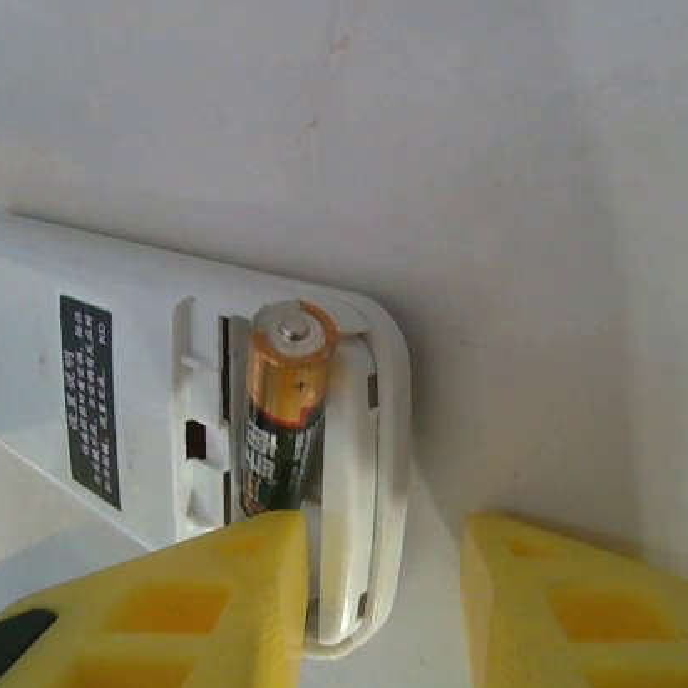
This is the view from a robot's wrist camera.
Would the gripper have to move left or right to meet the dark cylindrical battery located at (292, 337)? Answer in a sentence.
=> The side of the gripper that the dark cylindrical battery located at (292, 337) is on is the left.
